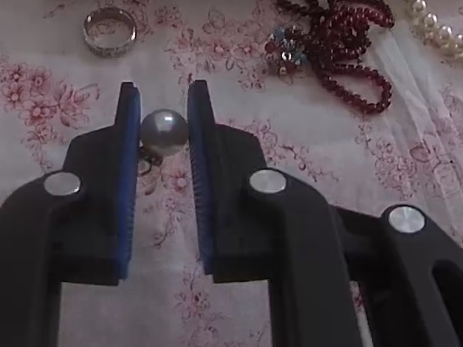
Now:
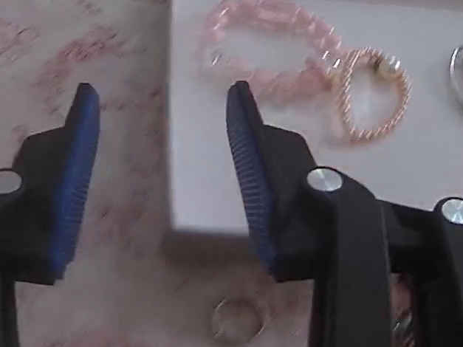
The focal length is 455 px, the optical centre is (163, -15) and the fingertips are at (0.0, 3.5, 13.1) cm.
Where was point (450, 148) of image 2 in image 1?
out of view
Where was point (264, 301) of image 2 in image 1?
[137, 16]
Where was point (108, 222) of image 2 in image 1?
out of view
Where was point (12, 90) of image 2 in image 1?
out of view
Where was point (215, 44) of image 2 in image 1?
out of view
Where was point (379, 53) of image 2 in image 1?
out of view
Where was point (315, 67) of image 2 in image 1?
out of view
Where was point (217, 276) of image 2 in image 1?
out of view
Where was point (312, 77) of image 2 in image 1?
out of view
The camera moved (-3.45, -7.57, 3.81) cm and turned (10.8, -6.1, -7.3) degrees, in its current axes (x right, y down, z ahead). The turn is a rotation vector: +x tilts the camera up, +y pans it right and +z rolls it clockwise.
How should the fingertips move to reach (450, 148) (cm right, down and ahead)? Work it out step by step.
Same point in image 1: out of view, so can't triangulate
Depth by eye ≈ 20.2 cm
Right of the camera ≈ 15.8 cm
Down from the camera ≈ 8.9 cm
Offset = (right, down, depth) - fingertips = (15.8, 8.9, 20.2) - (0.0, 3.5, 13.1) = (15.8, 5.4, 7.1) cm
Between the fingers? no
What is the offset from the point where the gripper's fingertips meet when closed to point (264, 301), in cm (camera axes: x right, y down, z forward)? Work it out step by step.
Same point in image 1: (137, 16)
Lens distortion: too large to triangulate
Depth by eye ≈ 14.2 cm
Right of the camera ≈ 3.9 cm
Down from the camera ≈ 12.3 cm
Offset = (right, down, depth) - fingertips = (3.9, 12.3, 14.2) - (0.0, 3.5, 13.1) = (3.9, 8.8, 1.1) cm
Between the fingers? no
